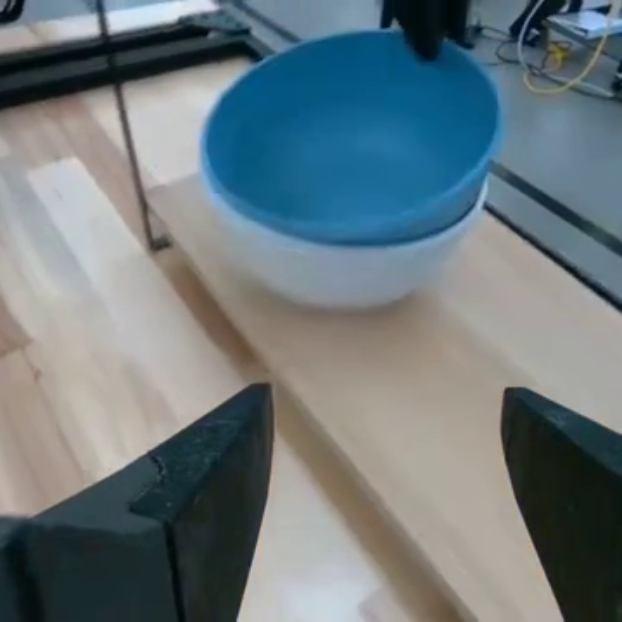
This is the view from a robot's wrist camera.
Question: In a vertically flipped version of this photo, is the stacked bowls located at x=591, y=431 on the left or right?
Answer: Right.

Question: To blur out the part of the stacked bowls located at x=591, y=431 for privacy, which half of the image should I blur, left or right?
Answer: Right.

